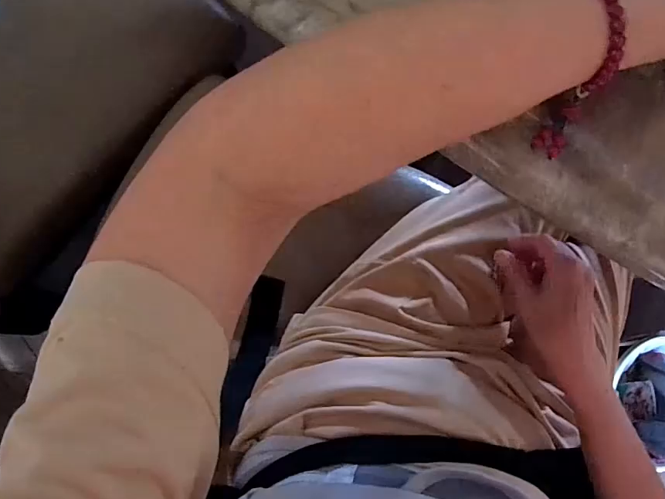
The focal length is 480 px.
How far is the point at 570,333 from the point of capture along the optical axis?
1.075ft

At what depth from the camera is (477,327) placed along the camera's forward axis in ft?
1.338

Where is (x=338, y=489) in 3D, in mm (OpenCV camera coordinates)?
(-2, 146, 268)

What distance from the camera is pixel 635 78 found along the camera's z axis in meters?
0.191

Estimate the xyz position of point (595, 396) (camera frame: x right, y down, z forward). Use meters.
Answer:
(0.195, 0.108, 0.304)

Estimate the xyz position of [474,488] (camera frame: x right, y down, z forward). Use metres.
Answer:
(0.086, 0.151, 0.263)

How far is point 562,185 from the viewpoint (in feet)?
0.668

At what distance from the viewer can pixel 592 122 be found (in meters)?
0.185

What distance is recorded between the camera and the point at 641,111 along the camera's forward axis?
0.189 m

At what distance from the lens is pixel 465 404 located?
0.314 m

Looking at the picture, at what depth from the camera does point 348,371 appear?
35.8cm

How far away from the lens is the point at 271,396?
14.89 inches
